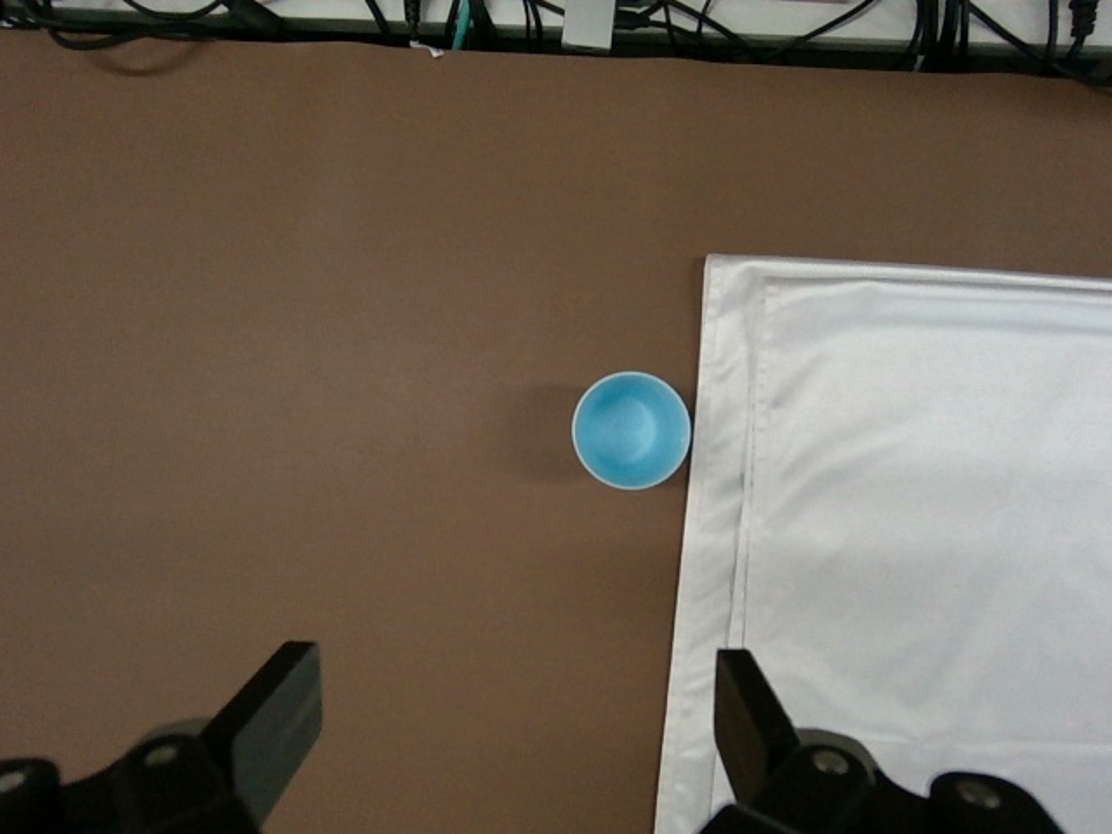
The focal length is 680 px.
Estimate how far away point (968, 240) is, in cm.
51.9
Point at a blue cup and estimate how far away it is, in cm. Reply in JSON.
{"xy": [631, 424], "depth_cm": 50.8}
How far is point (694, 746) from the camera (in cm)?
51.6
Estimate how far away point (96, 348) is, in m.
0.528
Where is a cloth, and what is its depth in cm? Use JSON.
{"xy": [897, 534], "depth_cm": 51.6}
